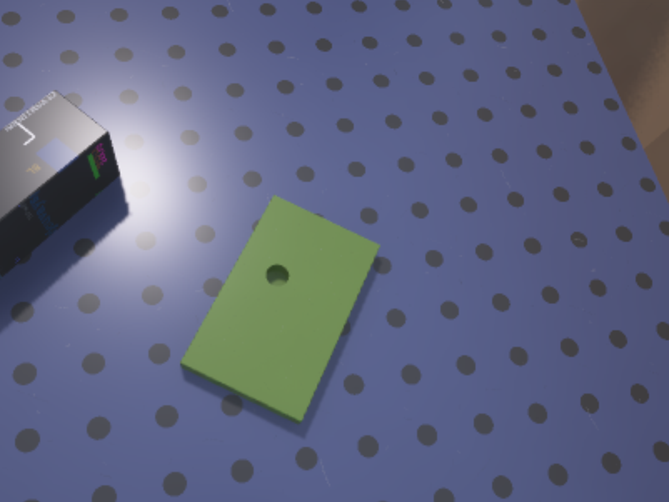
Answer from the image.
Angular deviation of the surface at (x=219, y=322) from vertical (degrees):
90
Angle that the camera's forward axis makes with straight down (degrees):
28
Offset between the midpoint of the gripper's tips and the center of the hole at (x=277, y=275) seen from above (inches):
6.0
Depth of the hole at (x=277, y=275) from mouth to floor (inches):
0.4
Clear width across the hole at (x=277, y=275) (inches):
0.6
